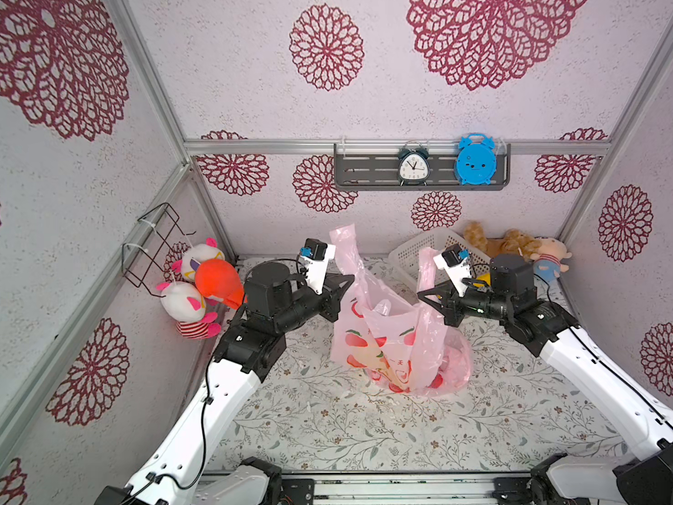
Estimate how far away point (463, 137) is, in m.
0.909
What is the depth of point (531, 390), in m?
0.919
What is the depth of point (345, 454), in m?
0.819
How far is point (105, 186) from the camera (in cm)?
69.7
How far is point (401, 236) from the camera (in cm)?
121.9
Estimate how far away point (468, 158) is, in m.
0.909
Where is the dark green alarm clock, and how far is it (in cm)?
(413, 167), 91.8 cm
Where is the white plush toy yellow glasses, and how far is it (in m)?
(195, 254), 0.972 m
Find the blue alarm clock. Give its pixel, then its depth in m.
(476, 159), 0.915 m
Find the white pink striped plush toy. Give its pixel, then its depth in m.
(182, 301), 0.839 m
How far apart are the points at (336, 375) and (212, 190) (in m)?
0.693
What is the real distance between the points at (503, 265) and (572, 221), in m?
0.757
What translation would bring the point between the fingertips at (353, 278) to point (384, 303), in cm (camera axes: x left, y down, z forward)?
-6.2, 5.0, -3.1
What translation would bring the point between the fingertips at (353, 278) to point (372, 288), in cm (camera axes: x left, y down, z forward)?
-3.7, 2.1, 7.4
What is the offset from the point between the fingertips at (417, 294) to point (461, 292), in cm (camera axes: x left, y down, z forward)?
-7.3, -0.5, -7.1
